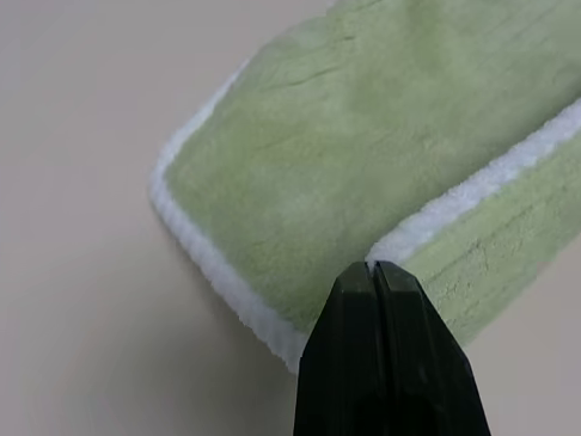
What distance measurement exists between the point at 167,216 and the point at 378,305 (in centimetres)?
13.6

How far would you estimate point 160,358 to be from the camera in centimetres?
19.8

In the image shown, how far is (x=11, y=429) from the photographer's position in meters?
0.188

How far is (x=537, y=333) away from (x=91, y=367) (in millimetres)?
192

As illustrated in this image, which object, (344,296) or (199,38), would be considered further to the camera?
(199,38)

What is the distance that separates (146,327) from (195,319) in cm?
2.1

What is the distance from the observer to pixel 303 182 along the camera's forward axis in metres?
0.198

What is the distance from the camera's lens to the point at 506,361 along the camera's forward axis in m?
0.197

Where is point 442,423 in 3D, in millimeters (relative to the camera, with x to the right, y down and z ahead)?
(23, 31, 68)

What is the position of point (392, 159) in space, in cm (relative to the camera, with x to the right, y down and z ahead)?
(4.5, -2.5, 20.4)

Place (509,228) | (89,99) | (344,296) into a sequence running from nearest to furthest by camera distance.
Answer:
(344,296), (509,228), (89,99)

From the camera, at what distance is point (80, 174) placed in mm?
235

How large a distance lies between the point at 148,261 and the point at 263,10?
165 millimetres

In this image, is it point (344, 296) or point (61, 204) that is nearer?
point (344, 296)

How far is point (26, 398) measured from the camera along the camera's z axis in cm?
19.2

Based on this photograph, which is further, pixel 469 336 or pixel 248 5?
pixel 248 5

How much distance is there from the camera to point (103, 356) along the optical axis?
0.652 ft

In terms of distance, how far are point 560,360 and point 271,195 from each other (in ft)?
0.476

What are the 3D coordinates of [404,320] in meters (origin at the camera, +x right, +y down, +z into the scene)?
(0.022, 0.020, 0.088)

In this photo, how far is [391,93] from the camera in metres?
0.219

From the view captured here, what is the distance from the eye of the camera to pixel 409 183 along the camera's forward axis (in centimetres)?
19.9

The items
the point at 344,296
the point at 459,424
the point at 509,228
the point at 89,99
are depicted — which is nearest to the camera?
the point at 459,424
